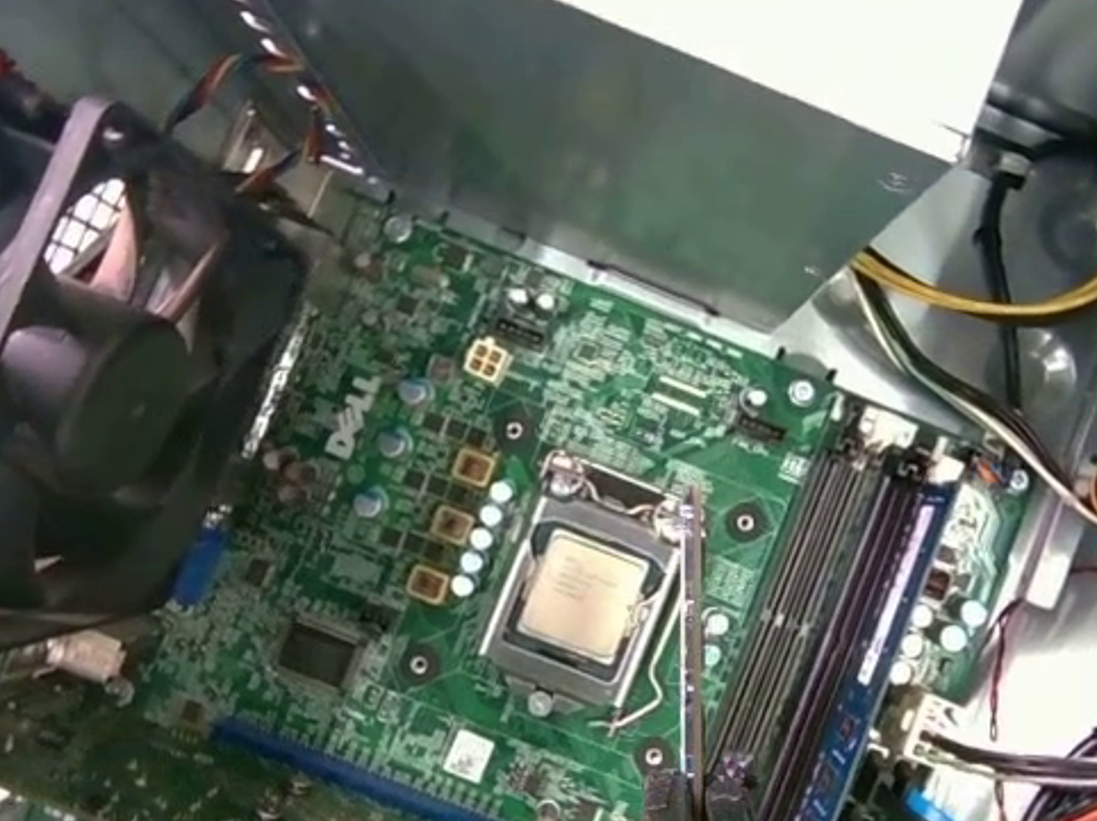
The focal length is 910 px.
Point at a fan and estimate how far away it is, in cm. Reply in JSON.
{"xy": [89, 394], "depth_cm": 15.6}
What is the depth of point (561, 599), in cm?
26.6
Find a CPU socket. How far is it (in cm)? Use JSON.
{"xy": [586, 599], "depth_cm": 26.6}
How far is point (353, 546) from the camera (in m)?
0.27
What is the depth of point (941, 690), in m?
0.27
